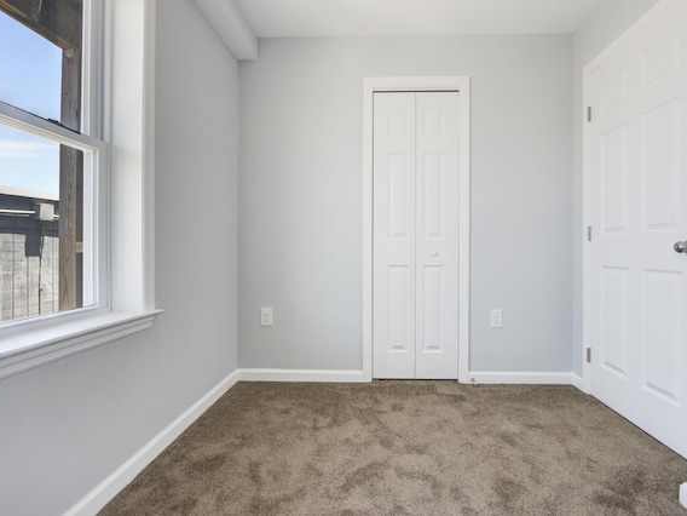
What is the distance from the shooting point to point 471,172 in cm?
235

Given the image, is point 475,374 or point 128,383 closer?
point 128,383

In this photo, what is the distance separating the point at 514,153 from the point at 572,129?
42cm

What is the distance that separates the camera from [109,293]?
4.85ft

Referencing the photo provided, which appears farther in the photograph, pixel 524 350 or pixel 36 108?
pixel 524 350

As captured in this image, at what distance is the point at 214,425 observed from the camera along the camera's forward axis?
6.02ft

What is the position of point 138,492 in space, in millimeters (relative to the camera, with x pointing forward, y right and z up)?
(1338, -770, -882)

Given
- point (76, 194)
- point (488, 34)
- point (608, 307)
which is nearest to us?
point (76, 194)

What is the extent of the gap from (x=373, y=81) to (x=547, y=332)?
2111 mm

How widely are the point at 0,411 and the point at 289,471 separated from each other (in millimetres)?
970

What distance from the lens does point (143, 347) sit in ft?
4.92

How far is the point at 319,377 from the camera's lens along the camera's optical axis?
244cm

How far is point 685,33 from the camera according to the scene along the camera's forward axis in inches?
57.3

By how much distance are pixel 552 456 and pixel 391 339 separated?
3.76 feet

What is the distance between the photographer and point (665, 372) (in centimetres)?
158

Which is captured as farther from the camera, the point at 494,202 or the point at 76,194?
the point at 494,202

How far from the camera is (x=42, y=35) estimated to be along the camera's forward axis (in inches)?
47.9

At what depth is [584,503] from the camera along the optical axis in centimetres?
123

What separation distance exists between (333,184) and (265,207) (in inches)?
20.0

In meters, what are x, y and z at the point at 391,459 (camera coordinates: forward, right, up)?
(1.51, 0.21, -0.88)

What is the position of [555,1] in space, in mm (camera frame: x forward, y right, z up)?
(2001, 1265, 1522)

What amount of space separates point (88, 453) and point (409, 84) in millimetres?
2572

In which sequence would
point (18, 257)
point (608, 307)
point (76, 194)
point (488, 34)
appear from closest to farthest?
point (18, 257) < point (76, 194) < point (608, 307) < point (488, 34)
